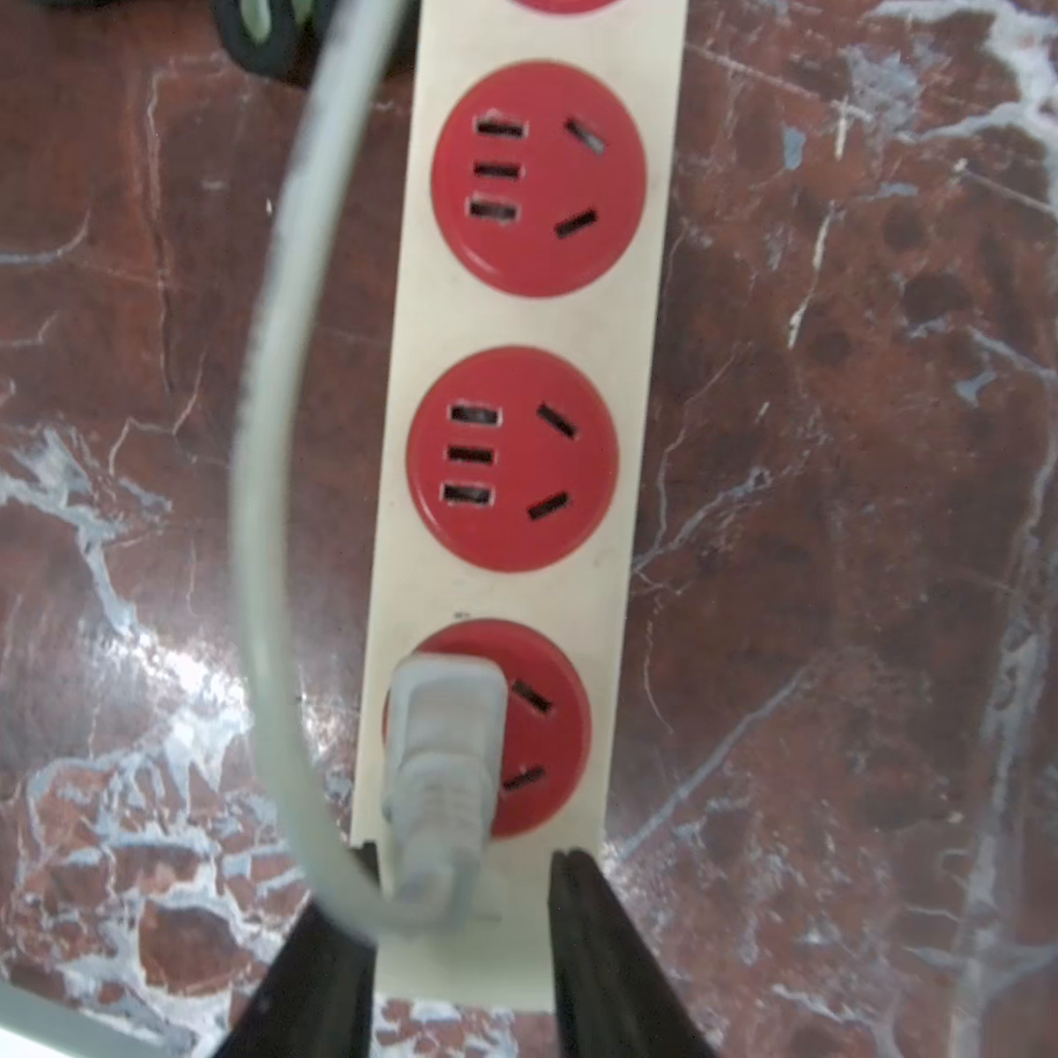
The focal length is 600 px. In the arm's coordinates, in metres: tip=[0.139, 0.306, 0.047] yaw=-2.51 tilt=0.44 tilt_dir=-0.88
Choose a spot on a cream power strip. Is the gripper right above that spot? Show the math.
Cream power strip: at (547, 82)
Where the gripper would land: (465, 838)
Error right in the image ≈ 0.013 m
Error up in the image ≈ 0.122 m
Image right, in the arm's axes = (cos(yaw), sin(yaw)) = (cos(-2.51), sin(-2.51)) = (-0.807, -0.590)
Image up, in the arm's axes = (-sin(yaw), cos(yaw)) = (0.590, -0.807)
Move = error right × image right + error up × image up = 0.013 × (-0.807, -0.590) + 0.122 × (0.590, -0.807) = (0.061, -0.106) m
New position = tip + move = (0.139, 0.306) + (0.061, -0.106) = (0.200, 0.200) m
Distance to move = √(0.061² + (-0.106)²) = 0.122 m
Lined up (within 0.02 m)? 0.122 ≥ 0.02, so no
